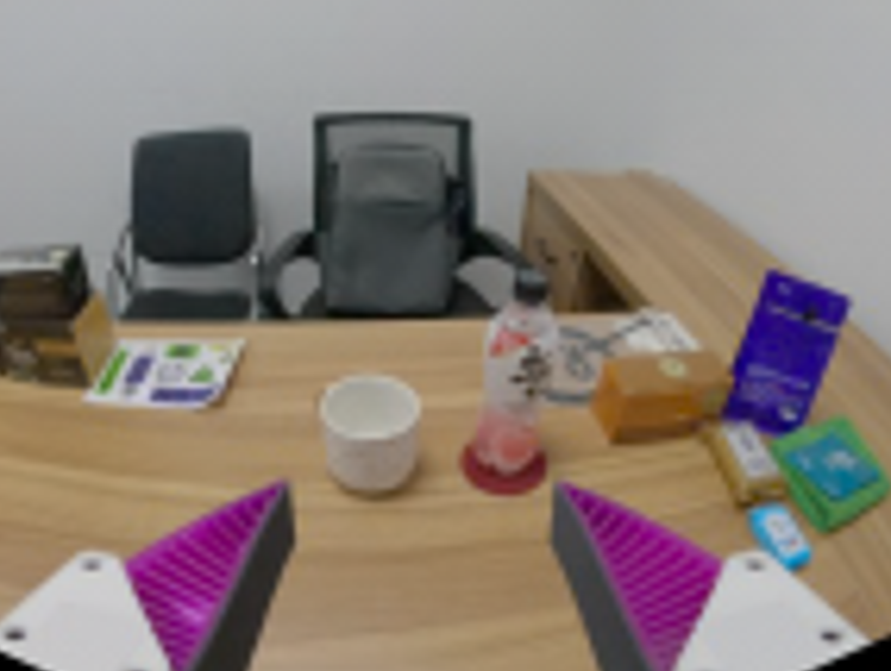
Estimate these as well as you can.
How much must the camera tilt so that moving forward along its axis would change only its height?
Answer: About 57°.
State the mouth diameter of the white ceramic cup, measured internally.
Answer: About 8.1 cm.
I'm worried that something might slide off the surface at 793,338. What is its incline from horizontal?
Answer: About 80°.
